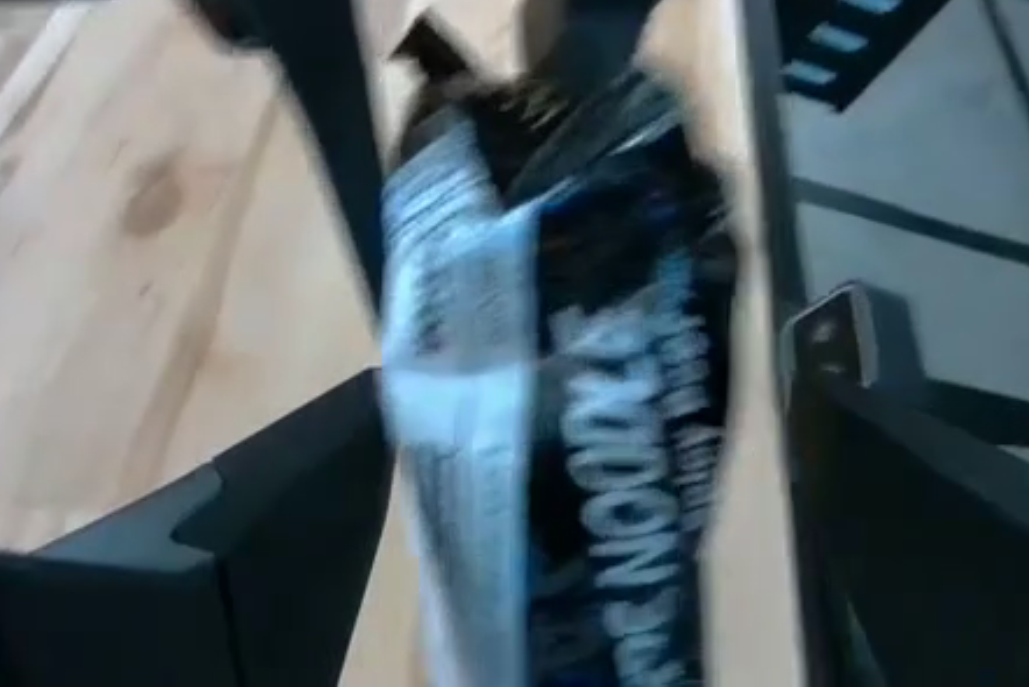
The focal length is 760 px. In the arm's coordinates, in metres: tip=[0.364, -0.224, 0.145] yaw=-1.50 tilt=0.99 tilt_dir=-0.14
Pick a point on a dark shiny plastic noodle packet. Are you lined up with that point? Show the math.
Dark shiny plastic noodle packet: pixel (566, 397)
Spot straight below the gripper: (415, 608)
Gap right in the image ≈ -0.017 m, after correcting for the viewing angle (in raw pixels, the point is right of the landing spot)
Gap up in the image ≈ -0.015 m, after correcting for the viewing angle (in raw pixels, the point is above the landing spot)
Image right, in the arm's axes = (cos(yaw), sin(yaw)) = (cos(-1.50), sin(-1.50)) = (0.071, -0.997)
Image up, in the arm's axes = (-sin(yaw), cos(yaw)) = (0.997, 0.071)
Move = gap right × image right + gap up × image up = -0.017 × (0.071, -0.997) + (-0.015) × (0.997, 0.071) = (-0.016, 0.016) m
Goal = tip + move = (0.364, -0.224) + (-0.016, 0.016) = (0.348, -0.208) m
Distance to move = √((-0.016)² + 0.016²) = 0.023 m
Lined up (within 0.02 m)? 0.023 ≥ 0.02, so no
